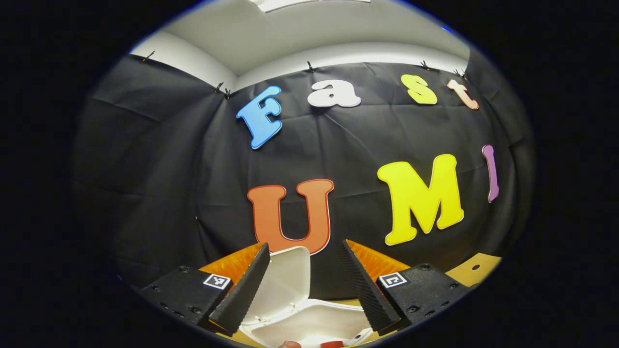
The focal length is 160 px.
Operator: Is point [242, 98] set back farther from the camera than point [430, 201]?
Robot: Yep.
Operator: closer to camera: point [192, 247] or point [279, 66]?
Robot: Point [192, 247].
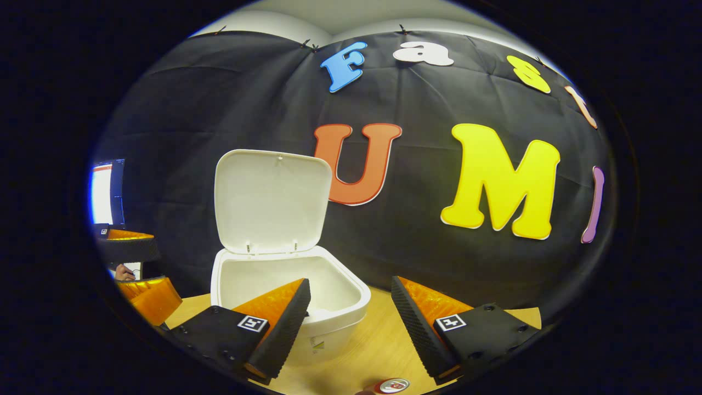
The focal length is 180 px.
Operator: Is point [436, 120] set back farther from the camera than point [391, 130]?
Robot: Nope.
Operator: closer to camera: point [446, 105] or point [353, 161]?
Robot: Point [446, 105].
